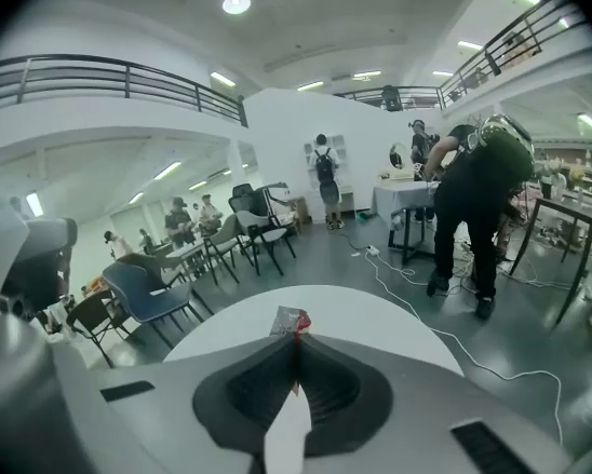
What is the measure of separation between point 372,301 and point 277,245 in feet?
9.025

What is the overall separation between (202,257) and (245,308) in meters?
2.974

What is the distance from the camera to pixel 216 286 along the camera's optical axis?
1.972 meters

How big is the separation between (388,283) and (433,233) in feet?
4.880

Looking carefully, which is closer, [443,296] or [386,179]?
[443,296]

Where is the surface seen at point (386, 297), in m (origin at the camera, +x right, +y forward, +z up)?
(0.743, 1.178, -0.485)

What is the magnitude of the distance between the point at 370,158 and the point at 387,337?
14.012ft

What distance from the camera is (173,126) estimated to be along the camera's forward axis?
6.729 feet

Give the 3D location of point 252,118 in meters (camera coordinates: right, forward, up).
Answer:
(-1.207, 4.010, 3.338)

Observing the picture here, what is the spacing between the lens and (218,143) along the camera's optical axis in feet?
13.040

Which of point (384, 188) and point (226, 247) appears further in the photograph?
point (226, 247)

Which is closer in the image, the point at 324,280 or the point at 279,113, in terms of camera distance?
the point at 324,280

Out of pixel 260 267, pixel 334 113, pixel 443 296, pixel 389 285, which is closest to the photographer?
pixel 443 296

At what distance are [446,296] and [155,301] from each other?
91.03 inches

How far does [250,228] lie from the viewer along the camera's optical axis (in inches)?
69.11

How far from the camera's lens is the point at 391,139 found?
3393 millimetres

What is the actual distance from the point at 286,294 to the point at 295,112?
4.599 m

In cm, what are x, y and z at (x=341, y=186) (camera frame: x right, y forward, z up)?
(111.1, 385.0, 124.9)

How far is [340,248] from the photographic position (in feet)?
7.450

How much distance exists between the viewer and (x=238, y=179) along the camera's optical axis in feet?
12.299

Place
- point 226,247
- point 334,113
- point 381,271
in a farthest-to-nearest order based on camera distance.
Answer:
point 334,113 → point 226,247 → point 381,271

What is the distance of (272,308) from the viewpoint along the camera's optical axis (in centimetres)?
36.8

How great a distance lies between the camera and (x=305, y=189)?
4.194m
